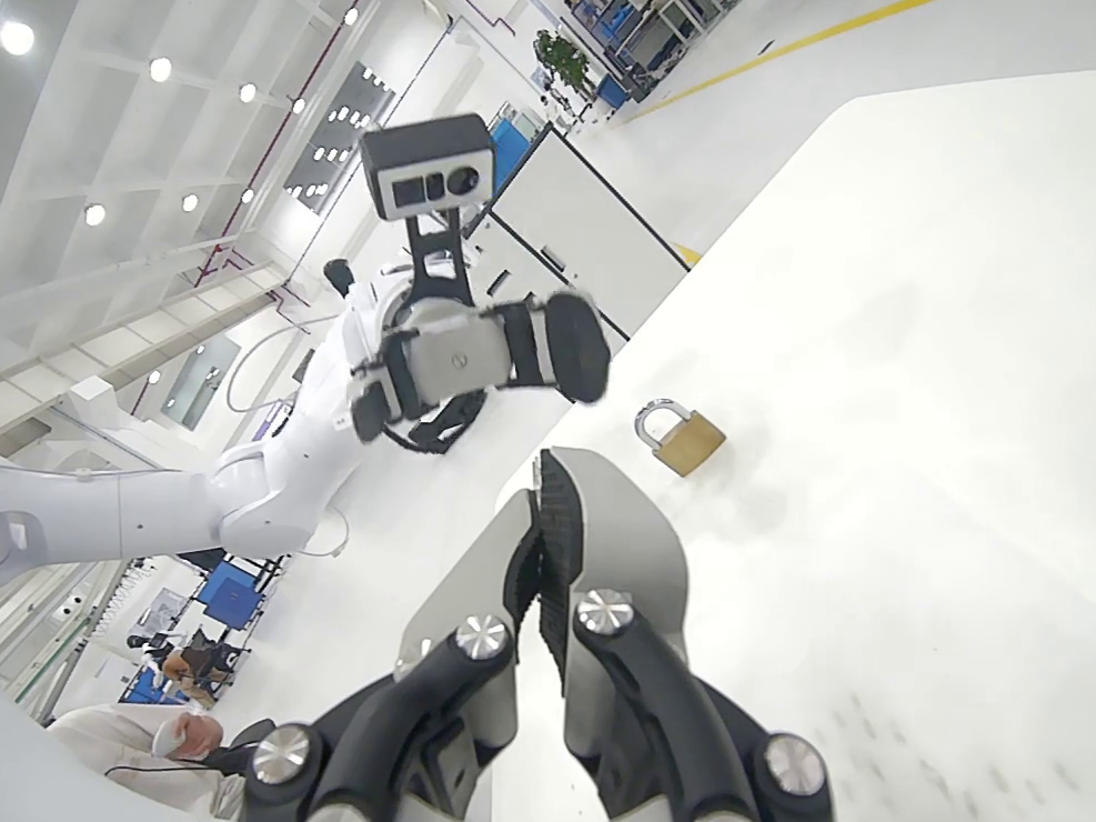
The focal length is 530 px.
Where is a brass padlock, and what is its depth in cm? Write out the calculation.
Pixel: (691, 441)
Edge pixels: (656, 457), (694, 411)
Size in the image = sqrt((694 - 656)^2 + (457 - 411)^2) = 60 px
Actual size ≈ 4.2 cm
Depth = focal length * actual size / size in the image = 530 * 4.2 / 60 = 37.1 cm
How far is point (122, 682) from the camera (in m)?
4.28
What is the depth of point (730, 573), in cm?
30.6
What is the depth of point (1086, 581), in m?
0.17
